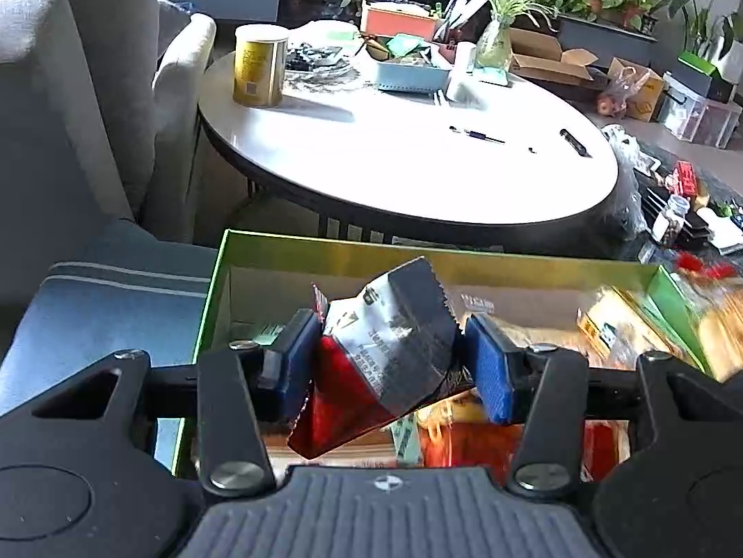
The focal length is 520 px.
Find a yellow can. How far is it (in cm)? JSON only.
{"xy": [262, 44], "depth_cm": 74.0}
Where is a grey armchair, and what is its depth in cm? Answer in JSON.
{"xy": [11, 107], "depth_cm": 26.5}
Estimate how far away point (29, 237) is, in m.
0.408
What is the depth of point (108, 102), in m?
0.415
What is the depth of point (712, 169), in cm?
218.1
